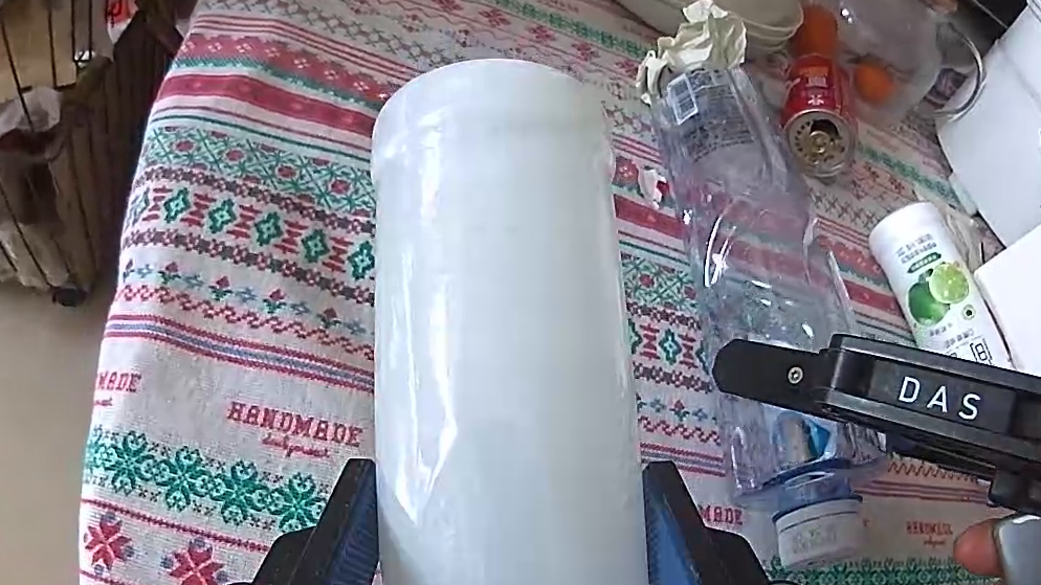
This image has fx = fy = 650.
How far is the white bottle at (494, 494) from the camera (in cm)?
10.0
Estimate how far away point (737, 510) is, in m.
0.226
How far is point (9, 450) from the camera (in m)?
0.385
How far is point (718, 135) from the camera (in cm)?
26.8
